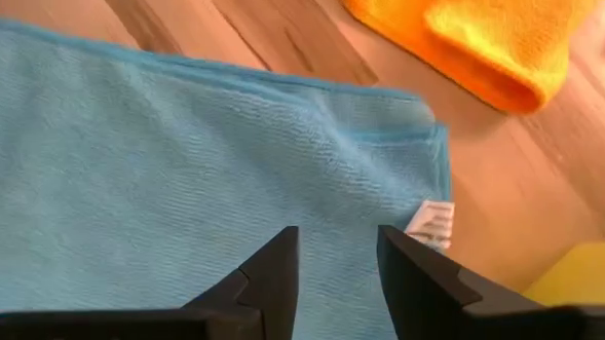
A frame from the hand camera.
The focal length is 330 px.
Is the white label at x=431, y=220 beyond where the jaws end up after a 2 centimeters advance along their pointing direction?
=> Yes
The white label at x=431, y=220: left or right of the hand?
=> Right
